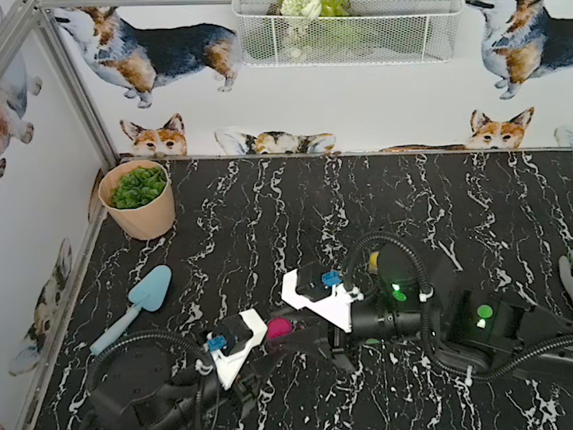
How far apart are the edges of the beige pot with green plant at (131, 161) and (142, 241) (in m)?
0.17
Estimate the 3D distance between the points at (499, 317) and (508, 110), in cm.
78.8
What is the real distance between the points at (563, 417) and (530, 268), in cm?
28.8
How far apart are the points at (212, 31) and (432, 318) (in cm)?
77.5
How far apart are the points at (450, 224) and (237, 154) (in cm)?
54.0
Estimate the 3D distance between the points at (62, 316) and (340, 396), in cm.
58.5
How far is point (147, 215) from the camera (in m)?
1.00
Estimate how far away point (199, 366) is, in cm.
54.7
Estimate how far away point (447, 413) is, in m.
0.86
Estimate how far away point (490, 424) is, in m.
0.84
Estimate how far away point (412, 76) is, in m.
1.13
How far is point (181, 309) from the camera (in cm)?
98.2
